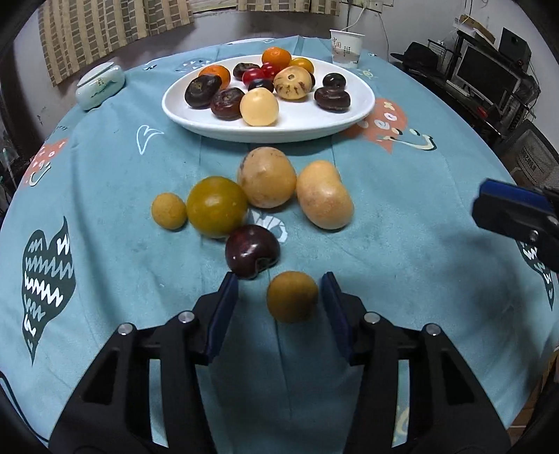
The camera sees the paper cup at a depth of 28.9 cm.
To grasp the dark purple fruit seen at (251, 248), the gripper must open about 3.1 cm.
